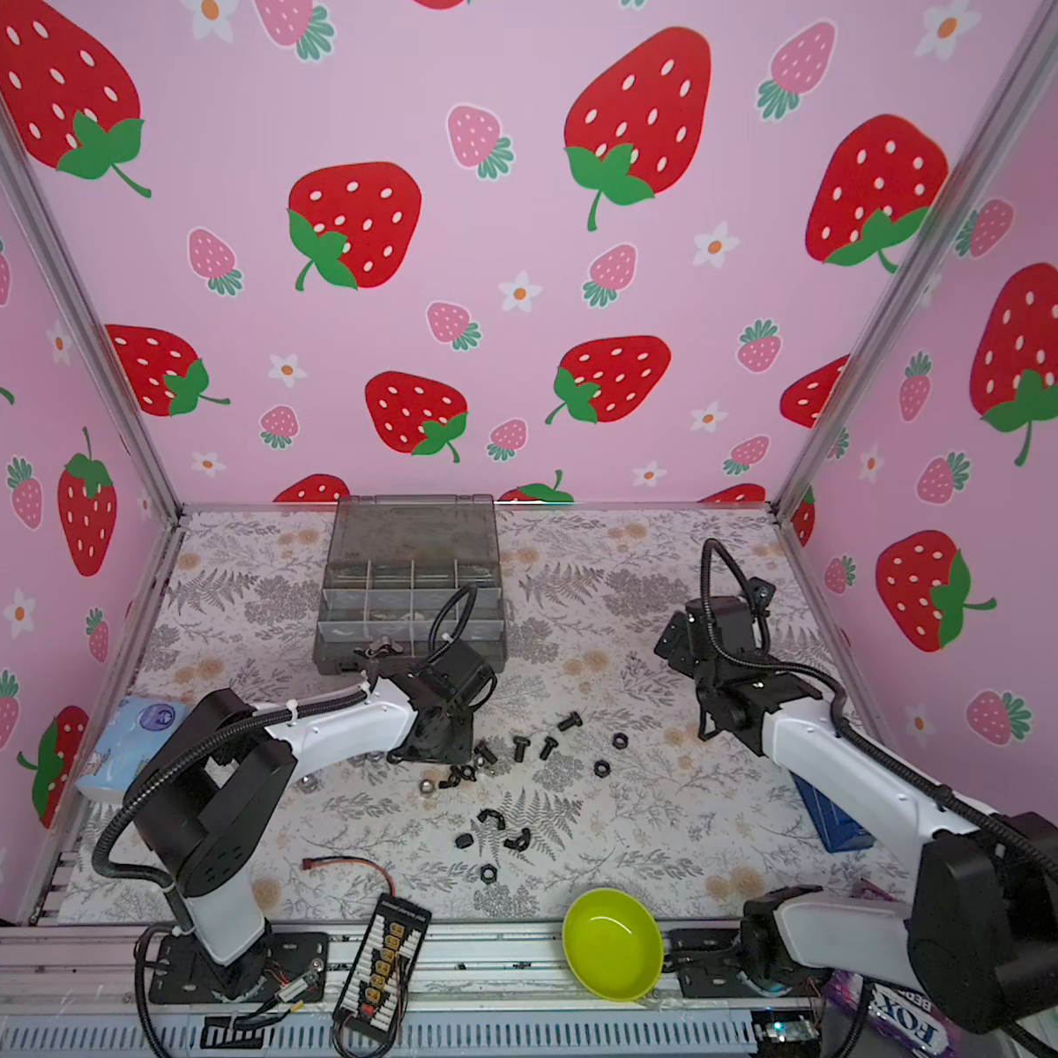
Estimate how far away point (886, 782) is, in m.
0.498
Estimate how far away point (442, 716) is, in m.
0.682
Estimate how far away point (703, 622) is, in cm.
68.7
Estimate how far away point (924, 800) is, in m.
0.474
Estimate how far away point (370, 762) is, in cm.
91.5
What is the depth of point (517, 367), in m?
1.056
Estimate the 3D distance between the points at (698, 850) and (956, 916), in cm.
44.7
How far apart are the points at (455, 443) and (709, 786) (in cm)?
68.8
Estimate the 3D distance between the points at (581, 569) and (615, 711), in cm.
27.5
